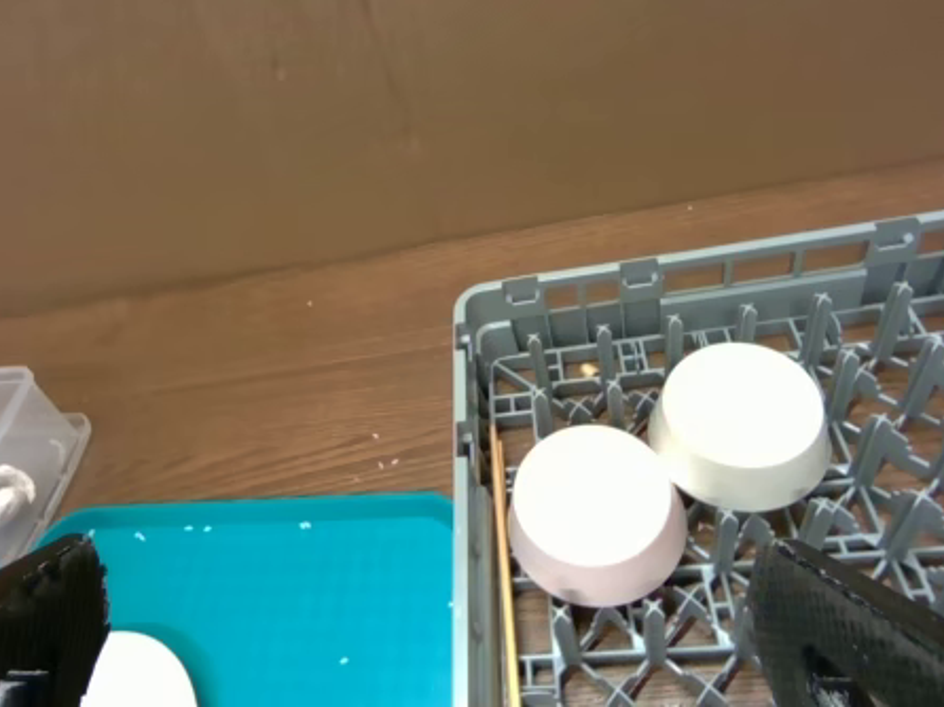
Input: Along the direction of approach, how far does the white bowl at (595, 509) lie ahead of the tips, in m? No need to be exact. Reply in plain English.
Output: For the fingertips to be even with the white bowl at (595, 509), the arm must advance 0.27 meters.
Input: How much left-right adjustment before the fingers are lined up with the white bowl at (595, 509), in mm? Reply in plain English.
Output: Lining my fingers up with the white bowl at (595, 509) takes a sideways move of 102 millimeters to the right.
